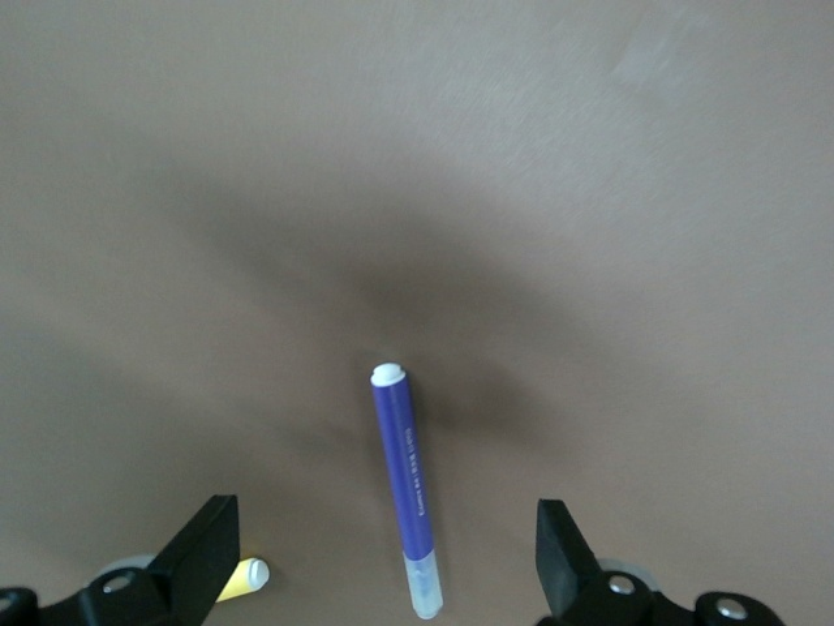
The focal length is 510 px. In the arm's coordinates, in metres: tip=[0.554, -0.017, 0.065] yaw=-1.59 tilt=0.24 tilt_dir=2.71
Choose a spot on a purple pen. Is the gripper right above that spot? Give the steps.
Purple pen: at (392, 397)
Going straight down, the gripper lands at: (411, 414)
Gap right in the picture ≈ -0.008 m
Gap up in the picture ≈ 0.010 m
Picture right, in the arm's axes = (cos(yaw), sin(yaw)) = (cos(-1.59), sin(-1.59)) = (-0.019, -1.000)
Picture up, in the arm's axes = (-sin(yaw), cos(yaw)) = (1.000, -0.019)
Move = gap right × picture right + gap up × picture up = -0.008 × (-0.019, -1.000) + 0.010 × (1.000, -0.019) = (0.010, 0.008) m
Goal = tip + move = (0.554, -0.017) + (0.010, 0.008) = (0.564, -0.009) m
Distance to move = √(0.010² + 0.008²) = 0.013 m
Lined up (within 0.02 m)? 0.013 < 0.02, so yes
